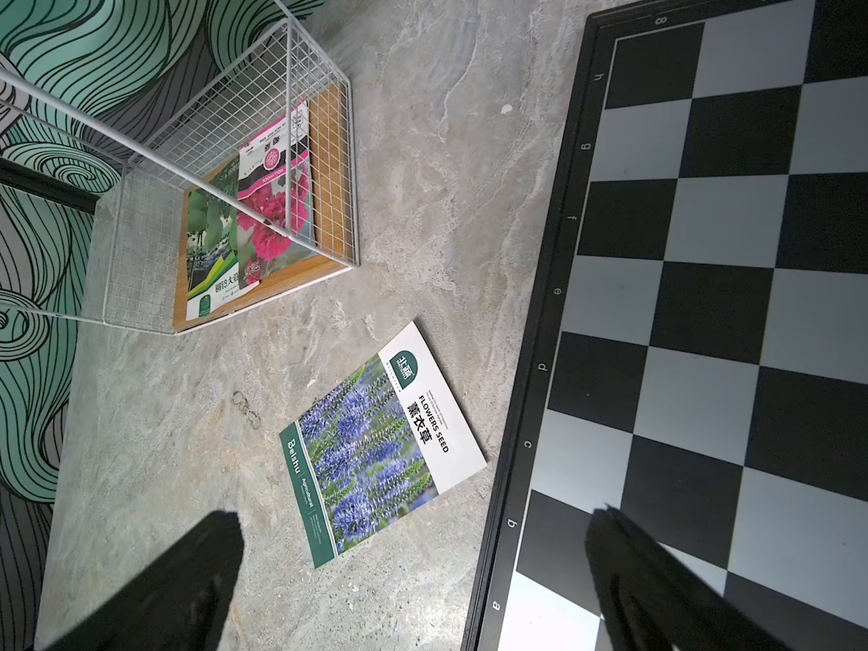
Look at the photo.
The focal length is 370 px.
1. how far ahead along the gripper direction is the chessboard seen at (714, 403)
Give it in cm.
Around 6.8 centimetres
2. Does the chessboard seen at (714, 403) appear on the left or right relative to the tool tip?
Right
